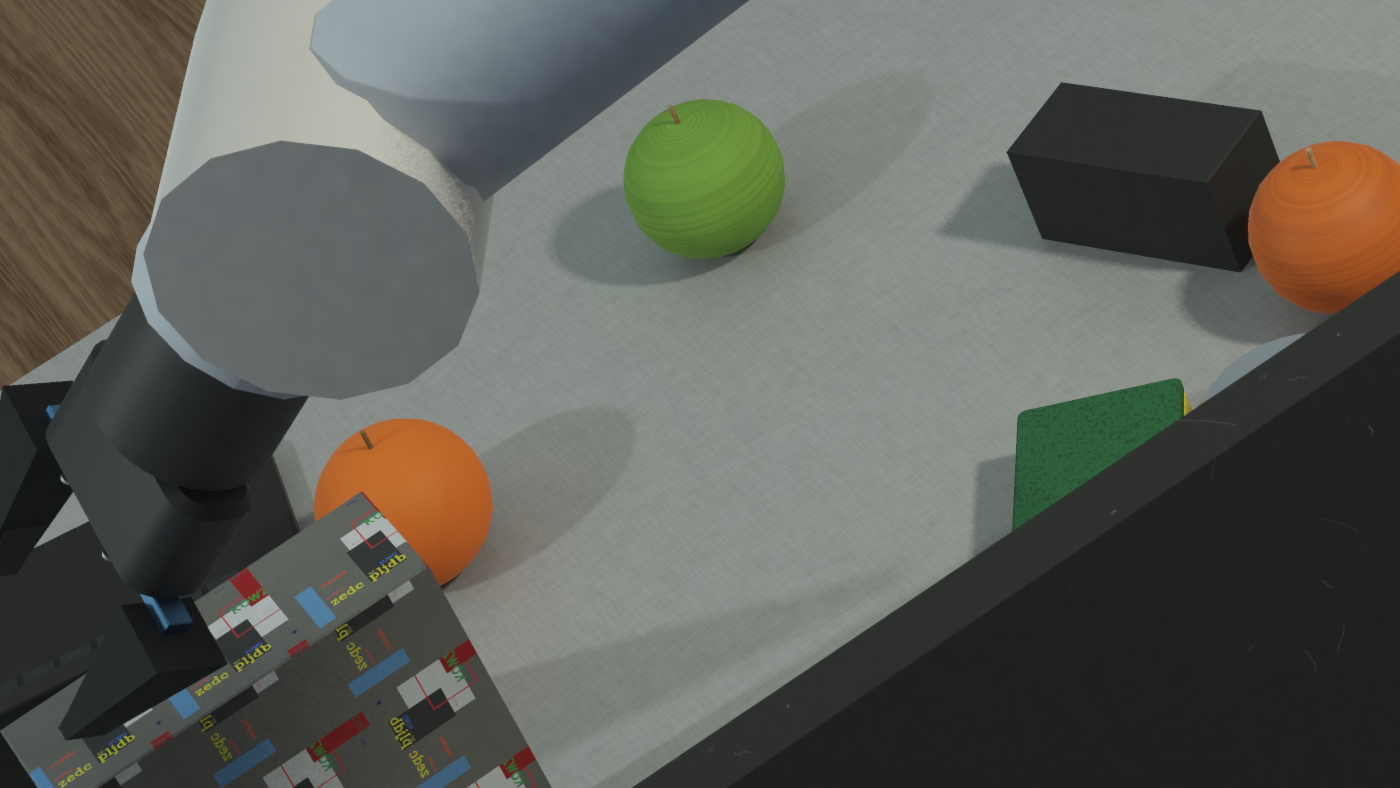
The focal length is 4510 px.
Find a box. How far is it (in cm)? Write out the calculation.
Location: (1144, 174)
Opposite edges: (1008, 150), (1255, 192)
Span in pixels = sqrt((1255 - 1008)^2 + (192 - 150)^2) = 251 px
True span: about 11.6 cm
Depth = focal length * true span / span in pixels = 4510 * 11.6 / 251 = 208.4 cm
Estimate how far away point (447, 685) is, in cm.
177.3
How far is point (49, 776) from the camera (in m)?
1.731
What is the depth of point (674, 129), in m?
2.124
